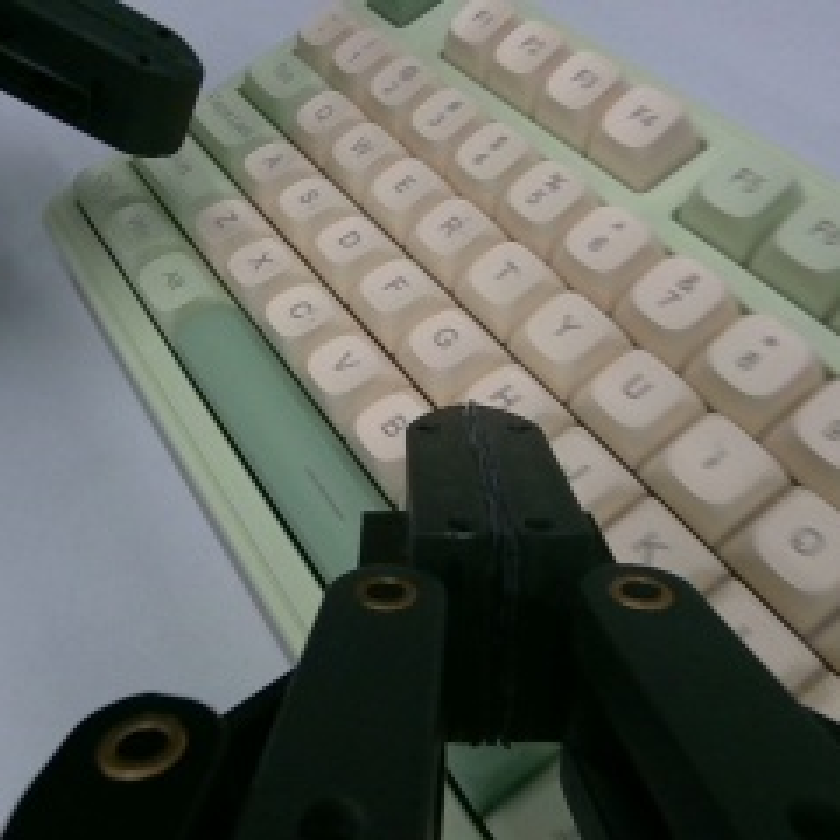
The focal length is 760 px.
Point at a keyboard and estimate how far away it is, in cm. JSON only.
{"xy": [449, 218], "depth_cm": 16.9}
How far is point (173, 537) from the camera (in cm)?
17.6
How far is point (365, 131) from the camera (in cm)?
19.1
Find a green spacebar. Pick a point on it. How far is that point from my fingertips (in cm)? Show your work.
Where the fingertips would meet: at (461, 464), depth ~ 11.2 cm
Green spacebar: at (316, 484), depth ~ 14.4 cm
Ahead = object depth - fingertip depth = 14.4 - 11.2 = 3.2 cm
Right of the fingertips ~ -2.5 cm
Down from the fingertips ~ 0.6 cm
Distance = sqrt(ahead**2 + right**2 + down**2) = sqrt(3.2**2 + (-2.5)**2 + 0.6**2) = 4.1 cm
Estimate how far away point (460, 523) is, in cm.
7.2
